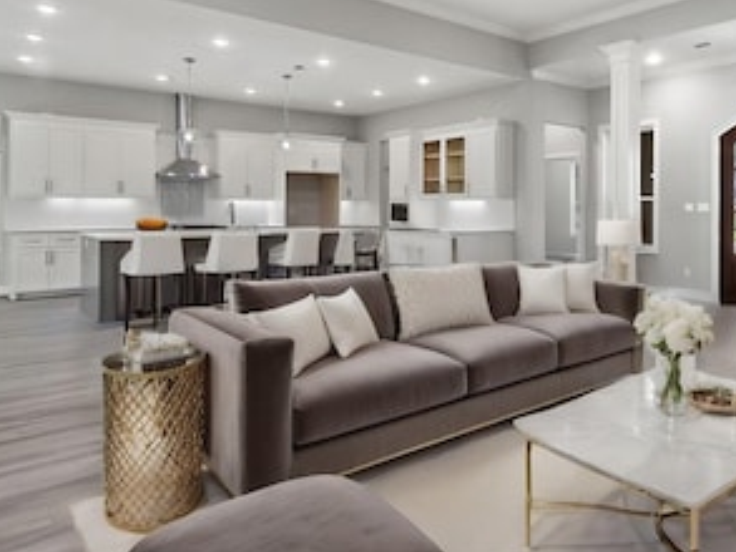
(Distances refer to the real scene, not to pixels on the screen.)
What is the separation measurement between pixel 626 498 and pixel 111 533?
6.47 ft

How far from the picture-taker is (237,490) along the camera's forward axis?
2640 millimetres

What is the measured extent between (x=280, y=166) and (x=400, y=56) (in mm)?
4685

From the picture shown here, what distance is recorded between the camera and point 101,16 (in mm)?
5577

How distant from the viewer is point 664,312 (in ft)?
7.75

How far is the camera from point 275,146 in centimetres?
1013

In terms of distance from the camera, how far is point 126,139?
922 centimetres

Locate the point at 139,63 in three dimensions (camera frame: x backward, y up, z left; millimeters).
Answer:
(-7600, 2522, 2532)

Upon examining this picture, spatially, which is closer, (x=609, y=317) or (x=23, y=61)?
(x=609, y=317)

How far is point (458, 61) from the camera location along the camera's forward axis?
6.04m

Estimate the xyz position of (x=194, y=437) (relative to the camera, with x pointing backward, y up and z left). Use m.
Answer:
(-2.76, -0.61, 0.63)

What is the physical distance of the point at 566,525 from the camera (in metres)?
2.39

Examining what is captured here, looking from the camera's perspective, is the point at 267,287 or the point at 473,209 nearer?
the point at 267,287

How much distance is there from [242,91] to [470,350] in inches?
275

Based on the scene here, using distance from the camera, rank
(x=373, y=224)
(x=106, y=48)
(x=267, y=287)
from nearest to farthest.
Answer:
(x=267, y=287)
(x=106, y=48)
(x=373, y=224)

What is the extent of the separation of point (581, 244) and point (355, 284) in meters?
4.98

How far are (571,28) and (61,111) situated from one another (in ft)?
22.1

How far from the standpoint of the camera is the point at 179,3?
461cm

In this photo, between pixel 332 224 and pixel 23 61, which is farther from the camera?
pixel 332 224

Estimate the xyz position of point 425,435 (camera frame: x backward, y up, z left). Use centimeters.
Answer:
(-308, -73, -32)

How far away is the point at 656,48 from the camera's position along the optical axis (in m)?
5.48

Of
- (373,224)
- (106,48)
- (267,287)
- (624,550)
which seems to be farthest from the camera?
(373,224)

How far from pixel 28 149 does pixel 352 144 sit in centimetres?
452
